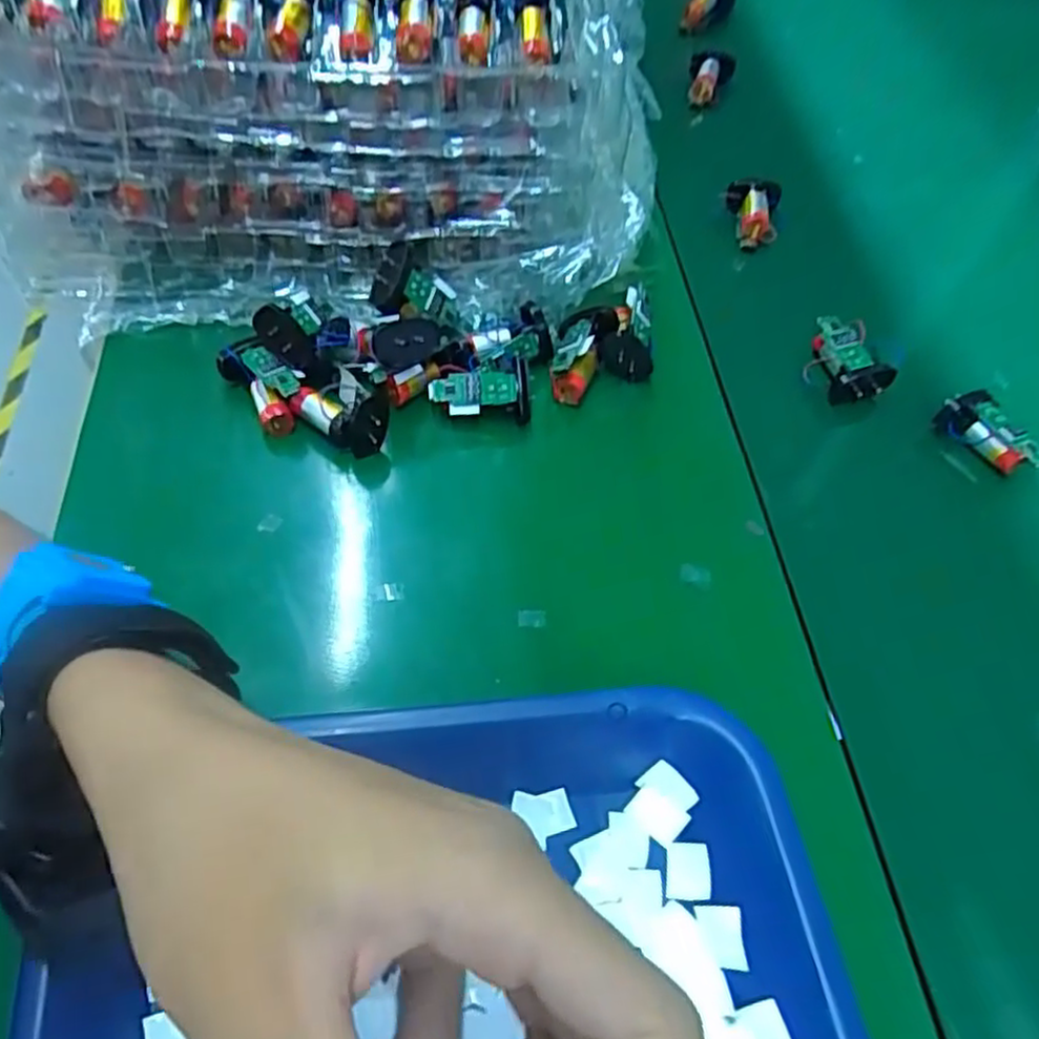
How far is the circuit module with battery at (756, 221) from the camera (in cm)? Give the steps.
Edge pixels: (752, 180), (752, 252)
Actual size ≈ 4.7 cm
Size in pixels = 252 - 180 = 72 px
Focal length ≈ 730 px
Depth = focal length * actual size / size in pixels = 730 * 4.7 / 72 = 47.7 cm
